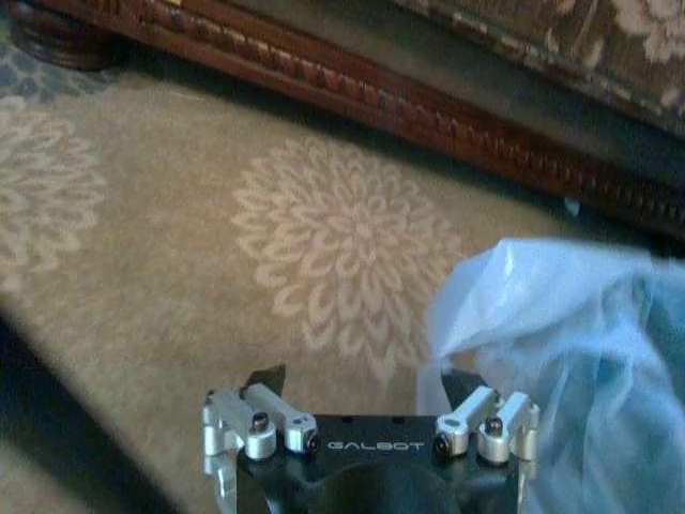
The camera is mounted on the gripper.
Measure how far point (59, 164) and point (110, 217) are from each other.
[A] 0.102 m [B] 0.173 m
[A]
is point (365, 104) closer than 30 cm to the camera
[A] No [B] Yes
[A]
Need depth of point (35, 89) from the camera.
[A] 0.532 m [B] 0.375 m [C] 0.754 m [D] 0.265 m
[A]
